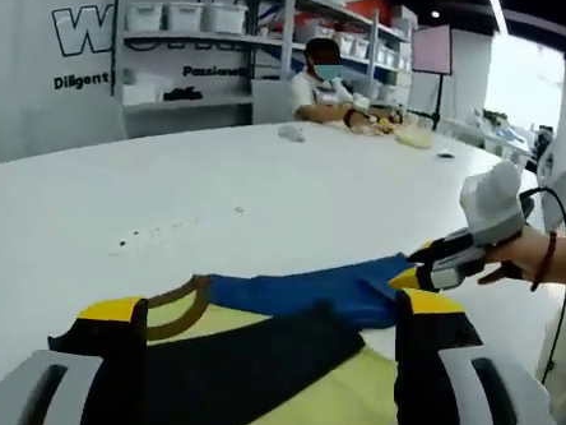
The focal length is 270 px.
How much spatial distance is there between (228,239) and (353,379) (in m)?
0.288

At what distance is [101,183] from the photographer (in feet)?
1.742

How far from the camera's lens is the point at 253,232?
45.9 centimetres

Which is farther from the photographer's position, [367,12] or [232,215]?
[367,12]

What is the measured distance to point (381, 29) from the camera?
3.040m

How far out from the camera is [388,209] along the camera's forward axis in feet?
1.911

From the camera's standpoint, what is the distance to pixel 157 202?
0.500 metres

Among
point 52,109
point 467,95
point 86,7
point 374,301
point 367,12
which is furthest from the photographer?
point 467,95

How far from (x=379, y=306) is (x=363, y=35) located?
4241 mm

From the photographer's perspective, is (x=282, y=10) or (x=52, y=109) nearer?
(x=52, y=109)

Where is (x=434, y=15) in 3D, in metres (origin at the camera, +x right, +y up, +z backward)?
(3.343, 3.893, -3.887)

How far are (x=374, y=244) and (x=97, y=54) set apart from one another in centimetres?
255.4

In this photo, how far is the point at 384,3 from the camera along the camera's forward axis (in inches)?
142.44

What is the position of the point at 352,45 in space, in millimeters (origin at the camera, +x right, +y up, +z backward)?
(899, 1983, -2760)

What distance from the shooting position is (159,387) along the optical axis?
20.4cm

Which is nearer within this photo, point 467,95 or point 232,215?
point 232,215

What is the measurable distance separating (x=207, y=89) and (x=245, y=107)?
46.7 cm

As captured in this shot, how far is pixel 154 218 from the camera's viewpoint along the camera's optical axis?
45.2 centimetres

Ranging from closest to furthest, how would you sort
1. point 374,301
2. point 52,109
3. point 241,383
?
1. point 241,383
2. point 374,301
3. point 52,109

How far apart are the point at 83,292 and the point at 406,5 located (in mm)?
5932

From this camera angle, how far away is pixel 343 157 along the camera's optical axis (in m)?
0.872

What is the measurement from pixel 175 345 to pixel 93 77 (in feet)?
8.205

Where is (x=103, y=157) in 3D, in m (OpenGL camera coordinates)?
(-0.528, 0.148, -0.662)
